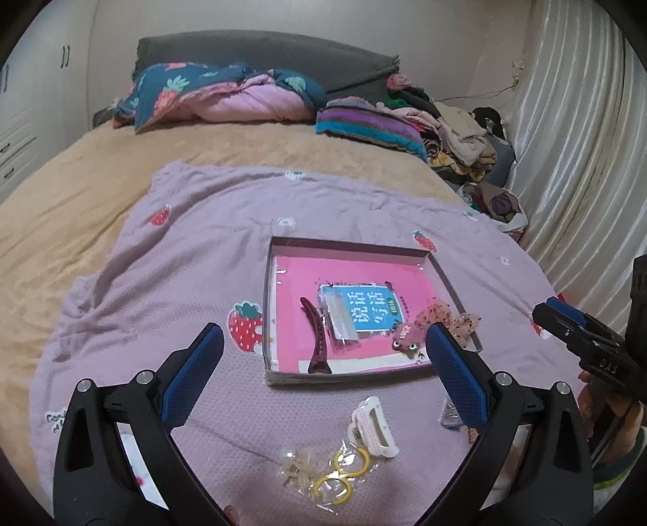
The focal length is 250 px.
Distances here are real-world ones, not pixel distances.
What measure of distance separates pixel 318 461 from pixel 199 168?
2.090 ft

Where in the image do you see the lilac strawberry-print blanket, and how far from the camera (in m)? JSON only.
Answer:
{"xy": [162, 263], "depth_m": 0.311}

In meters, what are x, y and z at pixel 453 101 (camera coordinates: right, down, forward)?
(1.269, -1.518, 1.823)

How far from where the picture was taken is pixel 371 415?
223mm

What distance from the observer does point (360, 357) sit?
300mm

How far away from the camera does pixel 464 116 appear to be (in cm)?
154.2

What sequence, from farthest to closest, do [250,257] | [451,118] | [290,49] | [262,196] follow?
[451,118]
[290,49]
[262,196]
[250,257]

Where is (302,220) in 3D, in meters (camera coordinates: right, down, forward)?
(-0.040, -0.073, 0.485)

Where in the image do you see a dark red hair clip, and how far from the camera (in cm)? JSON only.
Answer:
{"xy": [320, 342], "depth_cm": 27.5}

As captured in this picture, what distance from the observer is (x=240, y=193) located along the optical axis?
0.509 m

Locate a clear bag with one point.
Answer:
(344, 474)

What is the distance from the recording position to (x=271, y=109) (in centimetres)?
104.5

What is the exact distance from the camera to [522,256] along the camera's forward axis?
1.960 ft

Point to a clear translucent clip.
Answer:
(293, 465)

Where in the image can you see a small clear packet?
(340, 320)

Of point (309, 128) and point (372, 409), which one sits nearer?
point (372, 409)

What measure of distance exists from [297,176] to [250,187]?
0.461 feet

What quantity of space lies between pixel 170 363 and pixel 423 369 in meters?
0.297

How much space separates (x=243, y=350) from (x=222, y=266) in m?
0.134

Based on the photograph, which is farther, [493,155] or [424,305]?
[493,155]

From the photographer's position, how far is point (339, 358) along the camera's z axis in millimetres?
293

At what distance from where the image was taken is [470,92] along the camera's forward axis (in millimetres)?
1752
